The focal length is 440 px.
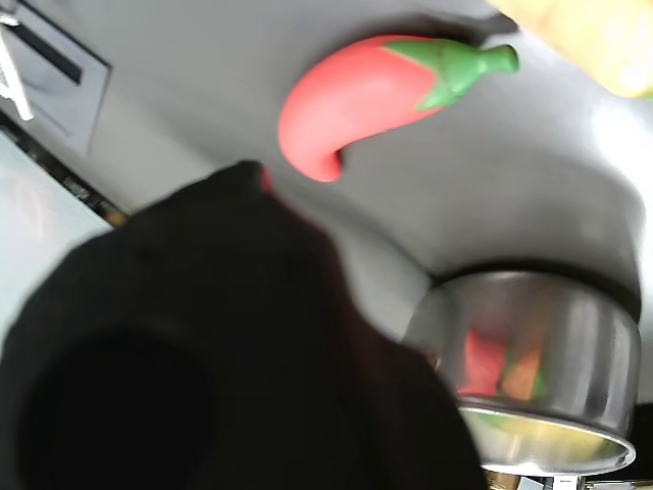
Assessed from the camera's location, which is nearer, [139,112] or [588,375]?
[588,375]

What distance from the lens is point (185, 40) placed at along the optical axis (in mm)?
226

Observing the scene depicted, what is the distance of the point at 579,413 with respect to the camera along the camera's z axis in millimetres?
175

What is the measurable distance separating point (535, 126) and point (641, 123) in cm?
5.5

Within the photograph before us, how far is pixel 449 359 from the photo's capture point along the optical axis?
23.2 centimetres

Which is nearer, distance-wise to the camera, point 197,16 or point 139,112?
point 197,16

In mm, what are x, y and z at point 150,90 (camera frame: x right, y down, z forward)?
(-117, -112, 278)

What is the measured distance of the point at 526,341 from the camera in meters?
0.211

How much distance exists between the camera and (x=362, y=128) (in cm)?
18.4

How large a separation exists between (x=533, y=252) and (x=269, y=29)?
0.648 feet

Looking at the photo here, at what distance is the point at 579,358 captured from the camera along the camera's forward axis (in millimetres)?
195

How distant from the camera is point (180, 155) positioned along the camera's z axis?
32.7 cm

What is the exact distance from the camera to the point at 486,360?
0.215 meters

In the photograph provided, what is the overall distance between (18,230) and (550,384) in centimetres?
52.3

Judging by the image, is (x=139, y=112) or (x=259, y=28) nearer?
(x=259, y=28)

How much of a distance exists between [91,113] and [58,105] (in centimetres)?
5.3

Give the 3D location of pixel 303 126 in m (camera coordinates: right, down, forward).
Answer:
(-0.006, -0.056, 0.198)
